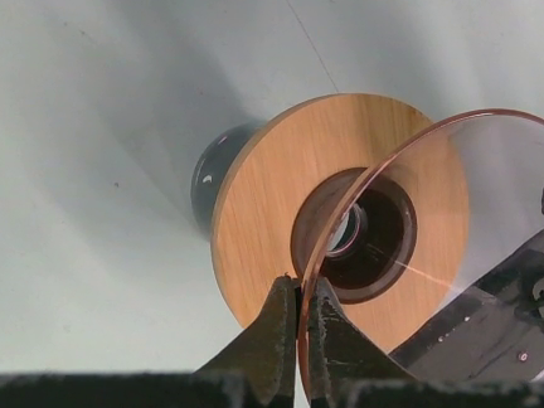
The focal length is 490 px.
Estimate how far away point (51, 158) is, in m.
0.28
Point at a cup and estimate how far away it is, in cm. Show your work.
Pixel: (213, 171)
Endpoints: (195, 217), (238, 125)
Size in pixels = √((238 − 195)² + (217 − 125)²) = 102 px
Physical size ≈ 6.5 cm
Distance from the camera = focal length × physical size ÷ size in pixels = 490 × 6.5 ÷ 102 = 31.2 cm
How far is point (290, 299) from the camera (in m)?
0.12
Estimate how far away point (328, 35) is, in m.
0.33
